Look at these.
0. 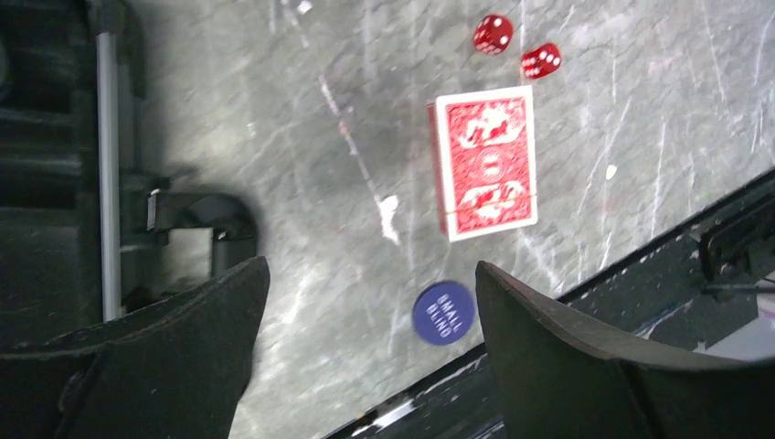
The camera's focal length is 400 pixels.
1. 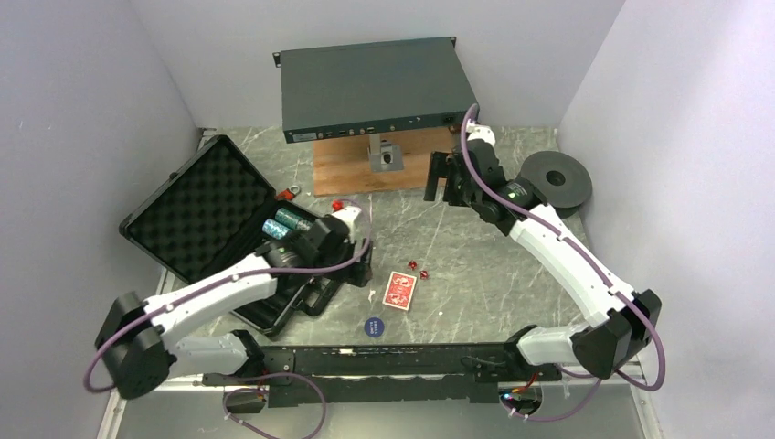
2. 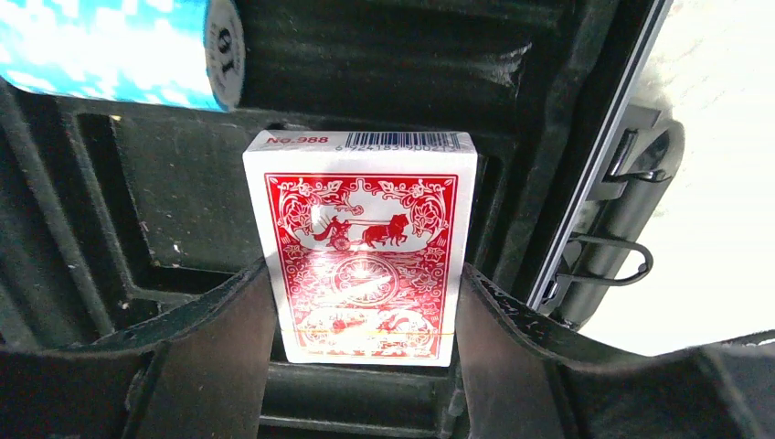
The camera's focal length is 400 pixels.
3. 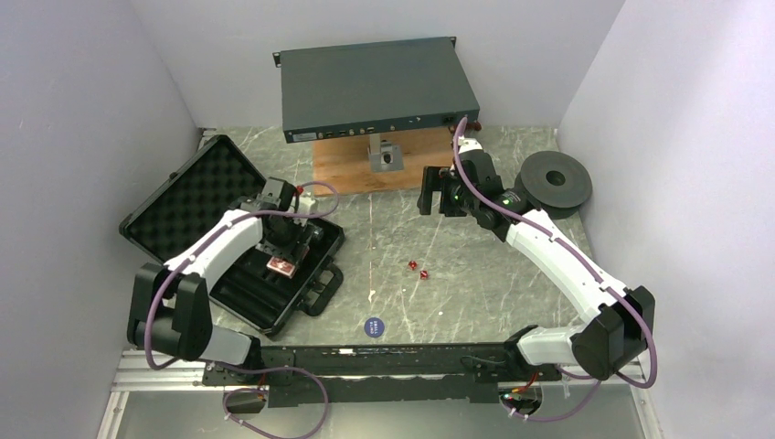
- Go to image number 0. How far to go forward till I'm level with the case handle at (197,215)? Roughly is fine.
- 5 centimeters.
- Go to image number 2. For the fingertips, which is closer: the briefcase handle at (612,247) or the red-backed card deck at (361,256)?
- The red-backed card deck.
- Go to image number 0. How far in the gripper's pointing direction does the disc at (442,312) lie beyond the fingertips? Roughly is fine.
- 5 centimeters.
